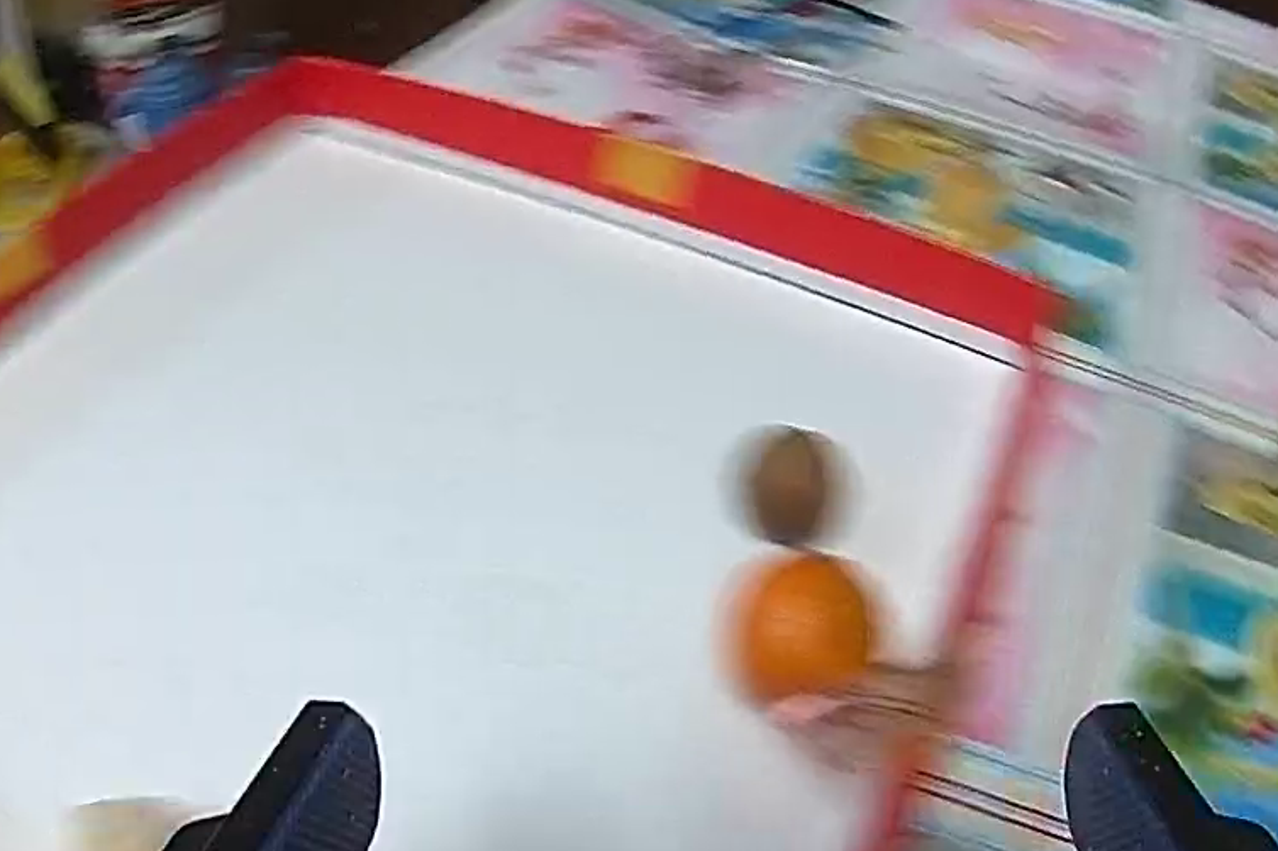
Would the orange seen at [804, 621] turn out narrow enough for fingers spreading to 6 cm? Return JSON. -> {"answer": true}
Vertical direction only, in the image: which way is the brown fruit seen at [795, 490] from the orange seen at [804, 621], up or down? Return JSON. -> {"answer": "up"}
